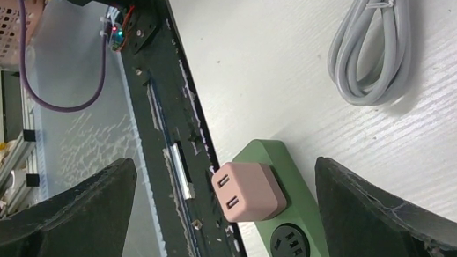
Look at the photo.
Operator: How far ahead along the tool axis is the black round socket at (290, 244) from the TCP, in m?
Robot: It's 0.028 metres.
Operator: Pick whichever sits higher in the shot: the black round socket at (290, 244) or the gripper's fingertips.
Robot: The gripper's fingertips are higher in the shot.
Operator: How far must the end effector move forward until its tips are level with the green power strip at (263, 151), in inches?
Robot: Around 3.9 inches forward.
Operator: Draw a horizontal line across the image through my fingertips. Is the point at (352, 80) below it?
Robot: No.
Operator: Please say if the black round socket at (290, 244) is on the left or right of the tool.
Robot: Right, no doubt.
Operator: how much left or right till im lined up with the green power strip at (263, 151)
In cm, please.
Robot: Roughly 3.2 centimetres to the right.
